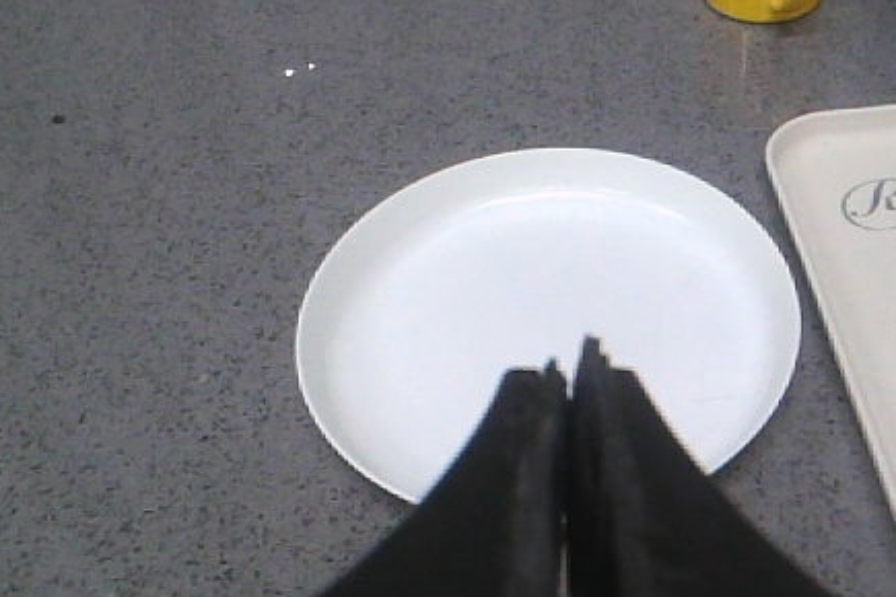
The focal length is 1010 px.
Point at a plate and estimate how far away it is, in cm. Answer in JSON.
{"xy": [515, 256], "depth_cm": 42.4}
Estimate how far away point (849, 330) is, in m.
0.38
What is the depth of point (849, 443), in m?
0.35
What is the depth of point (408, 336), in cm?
39.2
